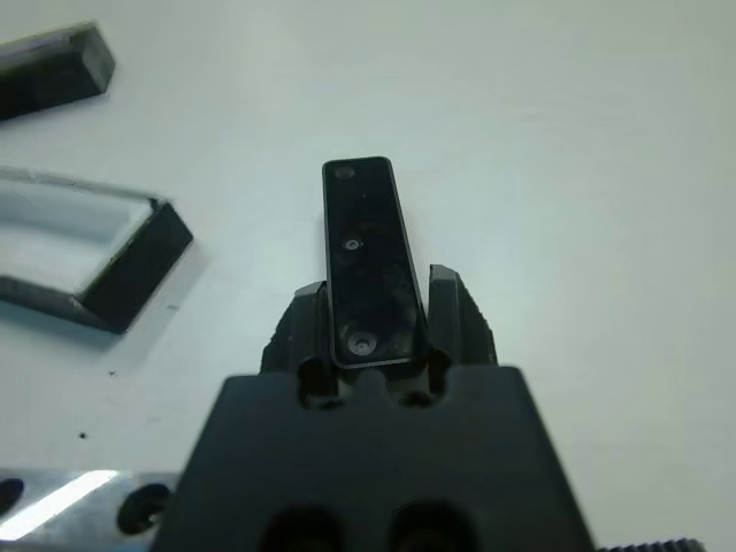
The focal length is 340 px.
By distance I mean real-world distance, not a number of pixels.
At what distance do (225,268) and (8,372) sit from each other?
0.085 meters

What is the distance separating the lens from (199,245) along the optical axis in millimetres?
146

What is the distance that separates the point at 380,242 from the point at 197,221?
0.092 metres

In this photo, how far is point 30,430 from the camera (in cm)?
10.9

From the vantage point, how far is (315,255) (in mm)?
140

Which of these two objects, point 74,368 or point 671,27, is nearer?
point 74,368

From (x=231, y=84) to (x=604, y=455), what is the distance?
0.268m

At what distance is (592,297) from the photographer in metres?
0.124

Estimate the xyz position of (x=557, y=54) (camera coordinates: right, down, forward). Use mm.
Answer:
(115, -156, 219)

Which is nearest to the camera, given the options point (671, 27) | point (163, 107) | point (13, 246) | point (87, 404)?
point (87, 404)

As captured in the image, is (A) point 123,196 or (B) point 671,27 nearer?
(A) point 123,196

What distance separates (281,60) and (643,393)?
27.1cm

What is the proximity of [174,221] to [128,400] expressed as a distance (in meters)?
0.068

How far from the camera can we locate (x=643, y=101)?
18.8cm

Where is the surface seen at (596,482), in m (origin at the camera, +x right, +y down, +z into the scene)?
(0.060, 0.052, 0.094)

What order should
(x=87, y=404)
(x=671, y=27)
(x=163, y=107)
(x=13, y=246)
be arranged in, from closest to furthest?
(x=87, y=404) < (x=13, y=246) < (x=163, y=107) < (x=671, y=27)

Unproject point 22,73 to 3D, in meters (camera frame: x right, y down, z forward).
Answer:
(-0.213, -0.133, 0.190)

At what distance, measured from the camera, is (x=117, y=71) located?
23.4 cm

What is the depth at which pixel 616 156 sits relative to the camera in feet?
0.537

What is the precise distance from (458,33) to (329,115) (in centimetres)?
12.8

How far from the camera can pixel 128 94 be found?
21.6 centimetres

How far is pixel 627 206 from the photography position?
0.482 feet
